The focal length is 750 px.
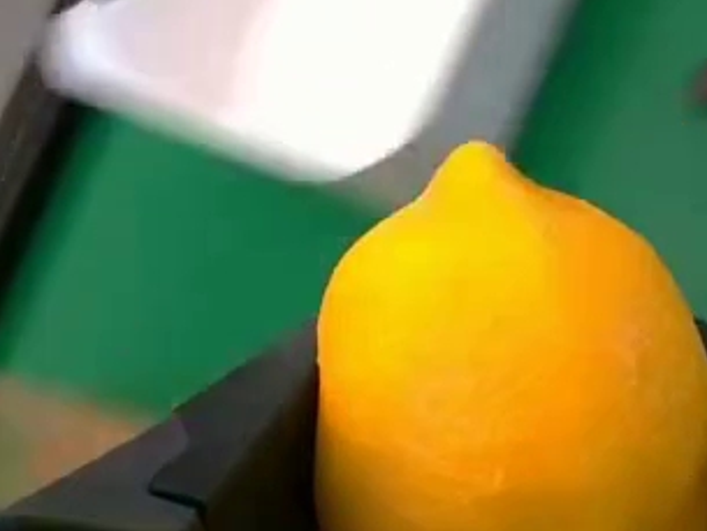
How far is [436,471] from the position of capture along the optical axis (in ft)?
0.24

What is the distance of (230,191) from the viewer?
1.028 feet

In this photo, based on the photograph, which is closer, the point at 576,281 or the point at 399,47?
the point at 576,281

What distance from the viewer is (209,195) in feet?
1.04

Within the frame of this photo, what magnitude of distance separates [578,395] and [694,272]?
18.4cm

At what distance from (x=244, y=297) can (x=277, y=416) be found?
22.7 centimetres

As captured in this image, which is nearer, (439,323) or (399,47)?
(439,323)

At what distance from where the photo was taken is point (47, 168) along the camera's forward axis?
348 millimetres

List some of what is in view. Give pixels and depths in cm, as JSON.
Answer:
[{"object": "yellow lemon-like fruit", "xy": [515, 416], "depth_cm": 7.2}]

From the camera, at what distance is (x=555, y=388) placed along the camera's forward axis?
72 millimetres

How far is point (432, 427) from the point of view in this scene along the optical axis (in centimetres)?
7.4

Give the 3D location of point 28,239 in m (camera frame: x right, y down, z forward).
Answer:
(-0.143, -0.012, 0.351)

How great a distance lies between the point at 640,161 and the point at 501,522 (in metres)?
0.20

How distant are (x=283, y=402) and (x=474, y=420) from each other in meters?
0.02

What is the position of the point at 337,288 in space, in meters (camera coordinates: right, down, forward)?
(-0.002, 0.003, 0.091)

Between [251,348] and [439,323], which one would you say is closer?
[439,323]

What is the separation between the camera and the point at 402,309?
0.08m

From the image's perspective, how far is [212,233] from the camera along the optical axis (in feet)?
1.03
